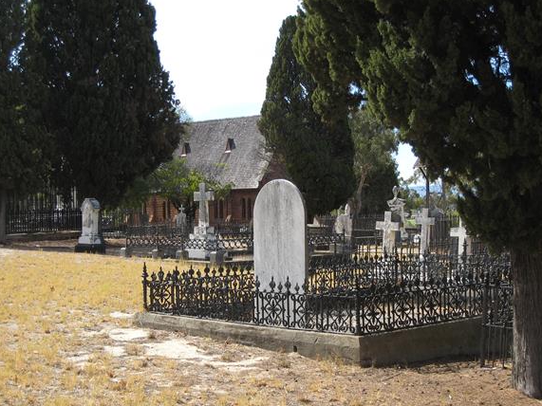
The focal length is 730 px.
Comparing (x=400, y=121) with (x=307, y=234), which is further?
(x=307, y=234)

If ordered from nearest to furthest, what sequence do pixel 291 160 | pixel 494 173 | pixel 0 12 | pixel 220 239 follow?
pixel 494 173 → pixel 220 239 → pixel 0 12 → pixel 291 160

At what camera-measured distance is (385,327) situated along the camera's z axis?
33.0ft

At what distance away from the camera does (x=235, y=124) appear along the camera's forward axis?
190 ft

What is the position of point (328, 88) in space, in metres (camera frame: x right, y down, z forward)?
(0.77, -1.53, 9.81)

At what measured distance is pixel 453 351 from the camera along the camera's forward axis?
11.0 meters

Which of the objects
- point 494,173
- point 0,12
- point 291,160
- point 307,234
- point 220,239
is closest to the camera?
point 494,173

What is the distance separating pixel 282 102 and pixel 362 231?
30.1ft

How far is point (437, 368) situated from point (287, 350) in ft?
6.75

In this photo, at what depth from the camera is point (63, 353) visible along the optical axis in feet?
32.3

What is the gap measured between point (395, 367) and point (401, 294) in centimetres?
103

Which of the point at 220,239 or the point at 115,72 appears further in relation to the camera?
the point at 115,72

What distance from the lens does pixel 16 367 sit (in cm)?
880

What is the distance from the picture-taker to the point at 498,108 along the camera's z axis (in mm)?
7724

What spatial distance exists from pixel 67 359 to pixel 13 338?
1.76m

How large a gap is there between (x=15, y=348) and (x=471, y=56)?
6.97 meters

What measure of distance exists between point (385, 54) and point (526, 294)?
320 centimetres

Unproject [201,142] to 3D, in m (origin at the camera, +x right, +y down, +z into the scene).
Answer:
(-5.54, -4.82, 58.68)

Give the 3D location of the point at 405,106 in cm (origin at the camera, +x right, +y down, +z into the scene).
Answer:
(142, -102, 774)

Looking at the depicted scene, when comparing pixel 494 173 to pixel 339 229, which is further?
pixel 339 229

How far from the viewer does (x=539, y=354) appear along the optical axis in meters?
8.49

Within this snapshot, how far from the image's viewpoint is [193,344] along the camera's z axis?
10.7 metres

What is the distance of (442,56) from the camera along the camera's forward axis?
7633 mm
